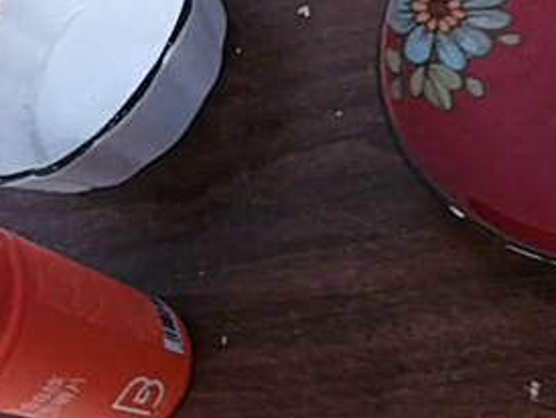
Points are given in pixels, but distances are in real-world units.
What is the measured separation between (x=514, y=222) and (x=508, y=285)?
0.84 inches

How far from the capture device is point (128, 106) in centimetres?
23.5

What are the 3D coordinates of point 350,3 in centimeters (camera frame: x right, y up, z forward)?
(3.0, 8.3, 26.8)

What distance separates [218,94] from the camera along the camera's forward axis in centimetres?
28.1

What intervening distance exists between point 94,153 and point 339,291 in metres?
0.101

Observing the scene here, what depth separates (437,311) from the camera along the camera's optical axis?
0.208 meters

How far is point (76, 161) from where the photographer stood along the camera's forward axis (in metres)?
0.243

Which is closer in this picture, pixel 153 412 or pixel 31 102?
pixel 153 412

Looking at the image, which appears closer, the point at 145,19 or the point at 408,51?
the point at 408,51

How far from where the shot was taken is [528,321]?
193 mm

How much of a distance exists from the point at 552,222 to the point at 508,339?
0.121 feet

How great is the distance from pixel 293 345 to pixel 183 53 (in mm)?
112

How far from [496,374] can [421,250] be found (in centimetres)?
4.7

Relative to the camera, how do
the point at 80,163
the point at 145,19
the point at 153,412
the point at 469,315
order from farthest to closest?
the point at 145,19 → the point at 80,163 → the point at 153,412 → the point at 469,315

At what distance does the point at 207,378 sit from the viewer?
0.235m

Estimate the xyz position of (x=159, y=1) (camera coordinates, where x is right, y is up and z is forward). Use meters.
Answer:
(-0.054, 0.096, 0.305)

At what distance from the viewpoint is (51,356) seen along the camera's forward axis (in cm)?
17.8

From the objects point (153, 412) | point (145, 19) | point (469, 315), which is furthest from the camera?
point (145, 19)

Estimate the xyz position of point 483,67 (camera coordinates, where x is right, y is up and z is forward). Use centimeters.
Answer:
(6.9, 4.7, 22.1)

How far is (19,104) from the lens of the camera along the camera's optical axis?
0.318 m

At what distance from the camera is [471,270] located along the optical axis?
20.7 cm

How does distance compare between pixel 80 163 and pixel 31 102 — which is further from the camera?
pixel 31 102

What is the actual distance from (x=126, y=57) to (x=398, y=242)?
6.17 inches
